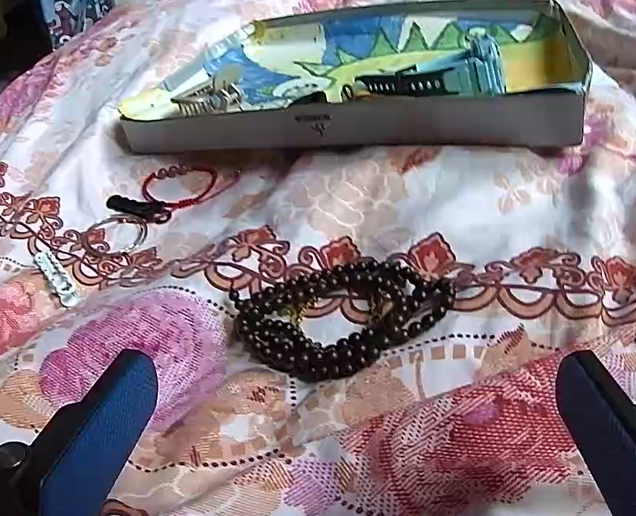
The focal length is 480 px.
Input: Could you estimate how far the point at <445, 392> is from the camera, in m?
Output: approx. 0.152 metres
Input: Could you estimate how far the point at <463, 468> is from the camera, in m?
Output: approx. 0.129 metres
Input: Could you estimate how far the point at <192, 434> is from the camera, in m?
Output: approx. 0.167 metres
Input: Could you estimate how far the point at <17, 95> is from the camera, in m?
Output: approx. 0.546 metres
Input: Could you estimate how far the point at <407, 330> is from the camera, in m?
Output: approx. 0.187 metres
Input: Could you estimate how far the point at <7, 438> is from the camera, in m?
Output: approx. 0.168 metres
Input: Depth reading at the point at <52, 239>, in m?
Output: approx. 0.304 metres
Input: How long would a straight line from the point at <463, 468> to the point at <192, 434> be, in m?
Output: approx. 0.098 metres
